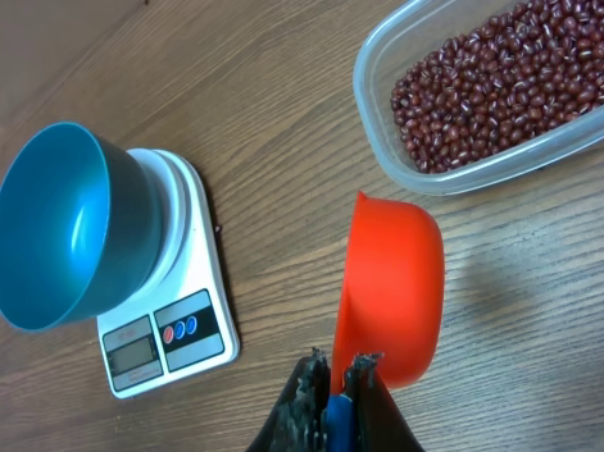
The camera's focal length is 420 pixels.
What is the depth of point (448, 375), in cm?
26.8
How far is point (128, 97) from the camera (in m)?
0.47
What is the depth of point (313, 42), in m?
0.36
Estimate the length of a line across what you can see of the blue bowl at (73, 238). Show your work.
True size ≈ 15.8 cm
Opposite edges: (25, 329), (116, 147)
Apparent size = √((116 − 25)² + (329 − 147)²) = 203 px
